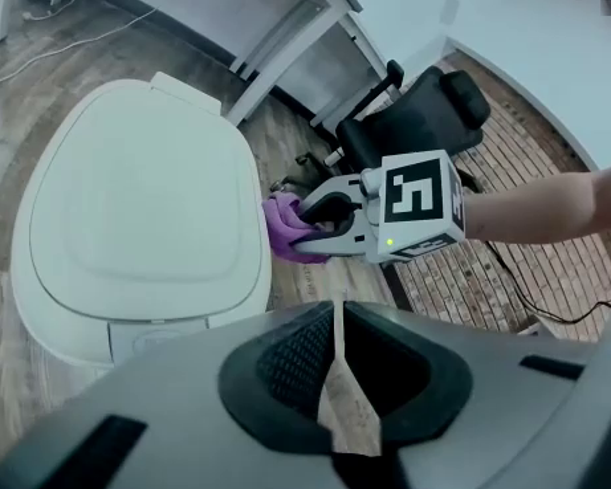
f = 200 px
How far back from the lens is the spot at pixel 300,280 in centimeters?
I'd estimate 78.4 centimeters.
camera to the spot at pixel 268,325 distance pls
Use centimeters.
That's 8.6 centimeters.
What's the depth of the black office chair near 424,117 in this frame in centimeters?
Approximately 78.9 centimeters.
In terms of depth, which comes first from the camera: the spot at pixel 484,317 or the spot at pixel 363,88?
Pretty sure it's the spot at pixel 484,317.
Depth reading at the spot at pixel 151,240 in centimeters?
That's 12.9 centimeters.
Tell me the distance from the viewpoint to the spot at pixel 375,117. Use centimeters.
I'd say 86.3 centimeters.
